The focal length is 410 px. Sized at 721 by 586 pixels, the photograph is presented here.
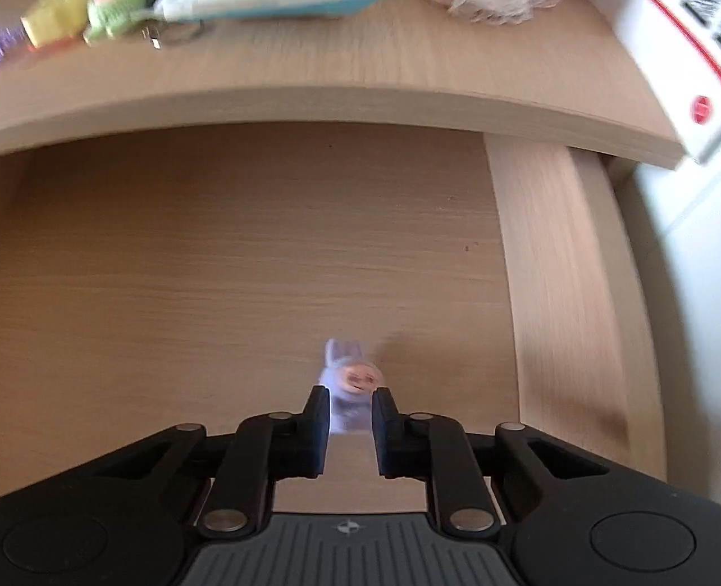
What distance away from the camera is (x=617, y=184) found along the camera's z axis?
177 millimetres

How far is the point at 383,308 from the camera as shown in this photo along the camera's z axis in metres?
0.222

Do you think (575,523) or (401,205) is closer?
(575,523)

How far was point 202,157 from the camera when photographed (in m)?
0.260

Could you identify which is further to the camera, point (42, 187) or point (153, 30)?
point (42, 187)

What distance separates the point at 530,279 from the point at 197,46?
183mm

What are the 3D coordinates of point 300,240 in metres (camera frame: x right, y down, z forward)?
(-0.034, -0.030, 0.237)

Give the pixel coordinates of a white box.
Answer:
[712,36]

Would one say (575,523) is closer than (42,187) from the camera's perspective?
Yes

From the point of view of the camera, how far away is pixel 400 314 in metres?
0.221

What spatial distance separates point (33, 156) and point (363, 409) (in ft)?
1.123

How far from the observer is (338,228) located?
0.789 feet

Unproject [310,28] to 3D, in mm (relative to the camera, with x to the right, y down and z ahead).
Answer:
(-19, -102, 139)

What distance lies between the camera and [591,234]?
0.139m

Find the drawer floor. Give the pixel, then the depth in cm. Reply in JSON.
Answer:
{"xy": [208, 284], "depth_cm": 22.4}

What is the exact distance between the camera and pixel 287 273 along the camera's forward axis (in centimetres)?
22.8

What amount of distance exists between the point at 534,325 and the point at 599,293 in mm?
59

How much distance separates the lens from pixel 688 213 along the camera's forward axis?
0.433 ft

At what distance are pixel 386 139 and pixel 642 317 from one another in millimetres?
200
